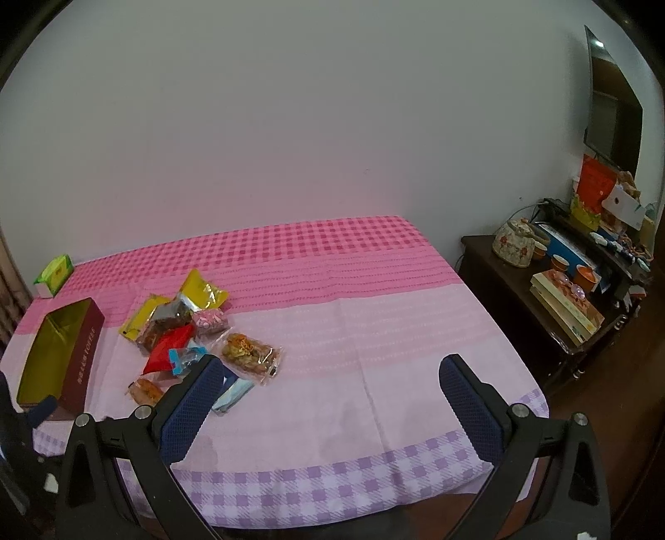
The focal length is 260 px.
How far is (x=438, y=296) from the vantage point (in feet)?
1.343

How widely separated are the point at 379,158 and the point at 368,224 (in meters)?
0.165

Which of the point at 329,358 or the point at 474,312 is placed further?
the point at 474,312

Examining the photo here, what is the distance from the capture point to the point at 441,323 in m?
0.360

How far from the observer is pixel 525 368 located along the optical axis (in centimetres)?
28.1

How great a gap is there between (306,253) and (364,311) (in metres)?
0.191

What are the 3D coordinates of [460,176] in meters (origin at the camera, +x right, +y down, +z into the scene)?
(0.362, -0.295, 0.611)

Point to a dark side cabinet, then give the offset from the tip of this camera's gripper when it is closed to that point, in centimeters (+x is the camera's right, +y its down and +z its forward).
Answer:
[510,299], offset (45.5, 0.7, 41.0)

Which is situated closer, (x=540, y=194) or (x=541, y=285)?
(x=541, y=285)

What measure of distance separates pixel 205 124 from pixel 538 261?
991 millimetres

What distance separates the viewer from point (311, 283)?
1.430 feet

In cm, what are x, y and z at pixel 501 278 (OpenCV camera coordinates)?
(44.2, -0.8, 56.1)

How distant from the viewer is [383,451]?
0.722ft

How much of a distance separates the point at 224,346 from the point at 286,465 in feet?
0.577

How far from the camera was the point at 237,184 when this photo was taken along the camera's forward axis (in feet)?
1.748

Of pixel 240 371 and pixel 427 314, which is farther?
pixel 427 314

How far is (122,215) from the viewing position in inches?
19.35

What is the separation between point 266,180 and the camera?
54.2 centimetres
